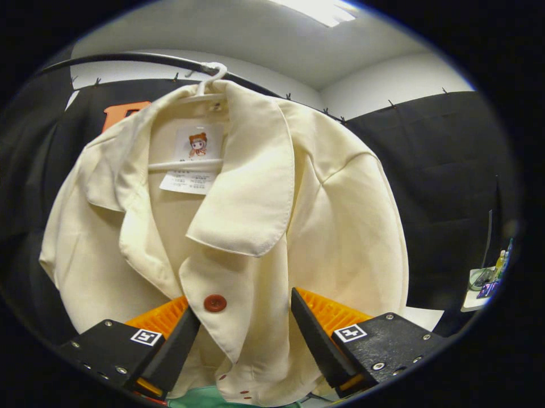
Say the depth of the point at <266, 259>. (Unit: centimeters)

13.8 centimeters, roughly.

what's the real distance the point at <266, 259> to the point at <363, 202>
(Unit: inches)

~3.9 inches

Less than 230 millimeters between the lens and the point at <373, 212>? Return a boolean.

true

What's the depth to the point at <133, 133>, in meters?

Looks like 0.139 meters.

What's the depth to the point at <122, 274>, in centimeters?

Somewhere near 11.8 centimeters.

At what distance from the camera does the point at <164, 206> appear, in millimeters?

About 150 millimeters.

